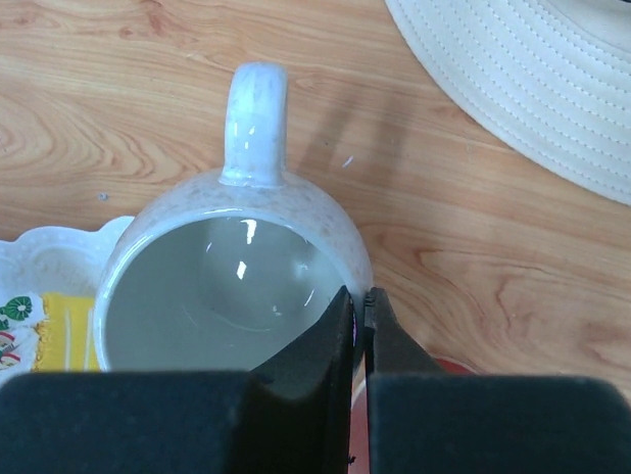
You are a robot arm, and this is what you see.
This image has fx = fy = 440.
1. For my lab report, what is the width of the handle? Answer in a sentence.
The span of the handle from edge to edge is 1.6 cm.
2. Estimate how far from the lens the handle is. Answer in a sentence.
The camera is separated from the handle by 12.3 cm.
3. How long is the handle in actual size? Answer in a sentence.
From one end to the other, the handle is roughly 3.5 cm.
